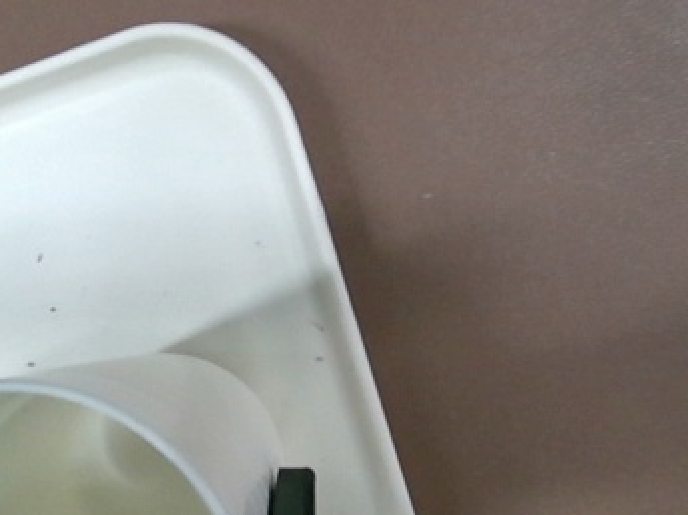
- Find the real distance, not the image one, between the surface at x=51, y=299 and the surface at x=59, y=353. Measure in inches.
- It comes to 0.6 in.
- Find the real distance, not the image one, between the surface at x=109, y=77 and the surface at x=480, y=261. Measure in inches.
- It comes to 4.2 in.
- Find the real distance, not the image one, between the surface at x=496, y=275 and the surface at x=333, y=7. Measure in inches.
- It comes to 3.1 in.
